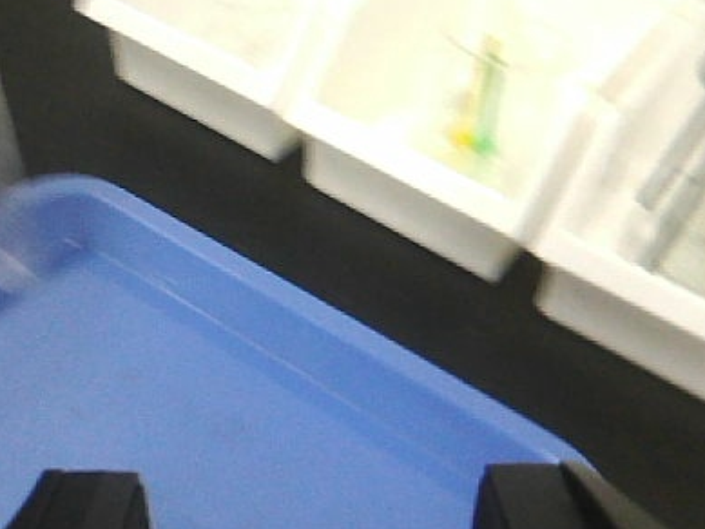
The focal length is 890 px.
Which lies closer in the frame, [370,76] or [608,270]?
[608,270]

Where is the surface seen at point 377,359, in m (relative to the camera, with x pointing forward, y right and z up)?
(0.432, 0.012, -0.046)

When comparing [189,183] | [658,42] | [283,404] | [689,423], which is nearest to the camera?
[283,404]

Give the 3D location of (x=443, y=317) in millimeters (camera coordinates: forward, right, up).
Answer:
(519, 52, -31)

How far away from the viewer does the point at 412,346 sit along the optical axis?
1.632 ft

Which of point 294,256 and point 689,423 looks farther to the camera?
point 294,256

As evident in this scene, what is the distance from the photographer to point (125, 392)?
43.5 cm

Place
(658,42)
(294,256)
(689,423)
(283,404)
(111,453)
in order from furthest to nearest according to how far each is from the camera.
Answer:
(658,42)
(294,256)
(689,423)
(283,404)
(111,453)

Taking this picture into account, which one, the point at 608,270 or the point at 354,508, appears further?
the point at 608,270

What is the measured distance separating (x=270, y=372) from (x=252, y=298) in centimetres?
3.9

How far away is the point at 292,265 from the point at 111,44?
0.277 metres

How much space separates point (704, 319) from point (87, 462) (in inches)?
11.98

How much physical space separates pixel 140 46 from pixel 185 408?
0.265 m

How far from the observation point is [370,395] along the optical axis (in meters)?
0.436

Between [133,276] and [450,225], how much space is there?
182 millimetres

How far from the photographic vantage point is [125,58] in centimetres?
60.6

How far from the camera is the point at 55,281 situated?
473 millimetres

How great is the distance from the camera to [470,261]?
1.762ft

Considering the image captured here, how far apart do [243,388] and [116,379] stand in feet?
0.207

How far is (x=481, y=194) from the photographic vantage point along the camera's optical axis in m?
0.494

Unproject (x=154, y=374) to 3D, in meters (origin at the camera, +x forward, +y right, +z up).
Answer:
(0.446, -0.100, -0.056)

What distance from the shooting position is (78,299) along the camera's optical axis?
18.70 inches

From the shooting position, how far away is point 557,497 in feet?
0.345
